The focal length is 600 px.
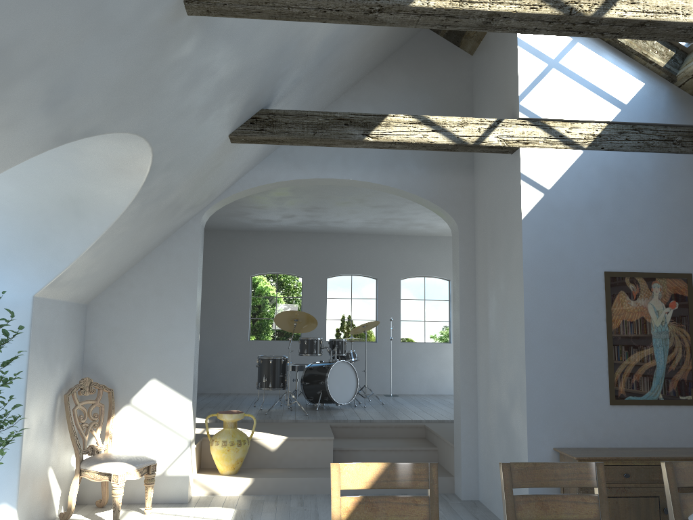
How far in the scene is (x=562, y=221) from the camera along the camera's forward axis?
15.9 ft

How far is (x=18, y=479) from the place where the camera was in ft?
14.3

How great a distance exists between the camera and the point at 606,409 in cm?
468

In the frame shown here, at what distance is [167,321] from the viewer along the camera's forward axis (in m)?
5.73

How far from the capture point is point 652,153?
4.98 metres

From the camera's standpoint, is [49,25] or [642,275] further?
[642,275]

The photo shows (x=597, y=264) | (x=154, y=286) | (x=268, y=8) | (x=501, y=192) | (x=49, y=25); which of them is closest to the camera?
(x=49, y=25)

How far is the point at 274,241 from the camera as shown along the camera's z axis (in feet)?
36.4

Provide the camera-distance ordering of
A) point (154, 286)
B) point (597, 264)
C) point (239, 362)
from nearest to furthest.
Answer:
point (597, 264) → point (154, 286) → point (239, 362)

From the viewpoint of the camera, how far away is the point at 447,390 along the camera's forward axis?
434 inches

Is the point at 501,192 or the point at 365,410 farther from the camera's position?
the point at 365,410

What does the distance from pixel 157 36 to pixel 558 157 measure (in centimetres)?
333

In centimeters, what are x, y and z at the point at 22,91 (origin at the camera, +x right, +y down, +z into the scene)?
(-136, -71, 253)

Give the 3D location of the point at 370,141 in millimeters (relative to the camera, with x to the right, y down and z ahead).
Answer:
(193, -950, 4826)

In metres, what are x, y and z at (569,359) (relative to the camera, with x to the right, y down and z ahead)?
(1.75, 0.78, 4.70)

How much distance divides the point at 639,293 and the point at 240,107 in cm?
345

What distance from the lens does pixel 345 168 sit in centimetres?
606

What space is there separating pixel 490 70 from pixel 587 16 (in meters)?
2.85

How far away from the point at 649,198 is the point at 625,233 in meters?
0.37

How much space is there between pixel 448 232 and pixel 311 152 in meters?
5.42

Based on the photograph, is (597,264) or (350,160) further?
(350,160)

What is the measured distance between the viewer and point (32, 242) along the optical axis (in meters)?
4.49

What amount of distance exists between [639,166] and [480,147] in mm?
1331
